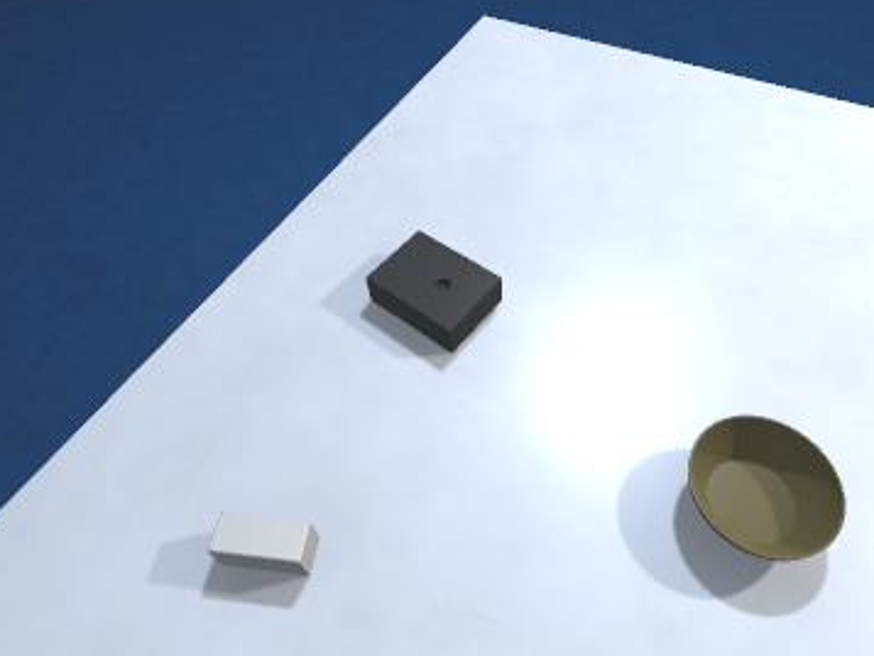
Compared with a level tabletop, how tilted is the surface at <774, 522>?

1°

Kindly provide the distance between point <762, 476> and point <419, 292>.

0.25 m

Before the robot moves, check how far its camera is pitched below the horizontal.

55°

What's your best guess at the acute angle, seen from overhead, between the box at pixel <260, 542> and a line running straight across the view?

8°

